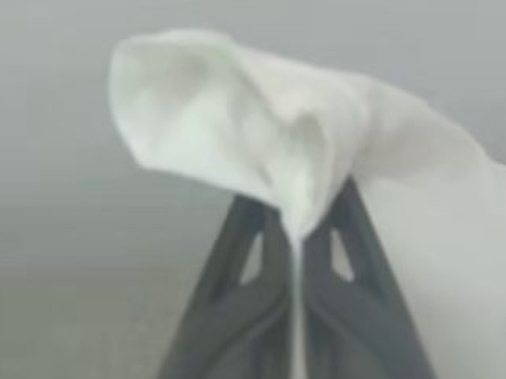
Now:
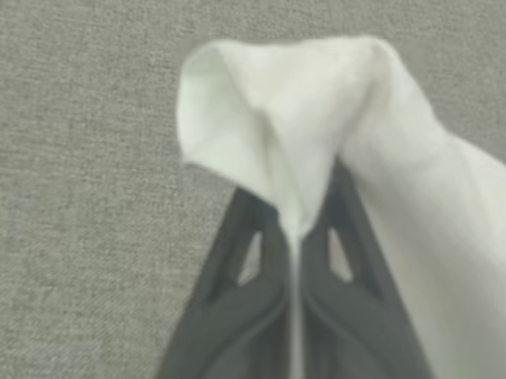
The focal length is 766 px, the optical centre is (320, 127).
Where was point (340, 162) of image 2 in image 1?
moved
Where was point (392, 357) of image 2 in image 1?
on the gripper
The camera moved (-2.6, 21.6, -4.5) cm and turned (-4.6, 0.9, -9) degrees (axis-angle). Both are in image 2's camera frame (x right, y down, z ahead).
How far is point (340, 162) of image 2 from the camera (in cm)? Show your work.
Match in image 1: it moved, so can't triangulate
Depth by eye ≈ 9.7 cm
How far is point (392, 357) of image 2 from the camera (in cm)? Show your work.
Match in image 1: it moves with the camera, so can't triangulate
Depth by eye ≈ 7.2 cm
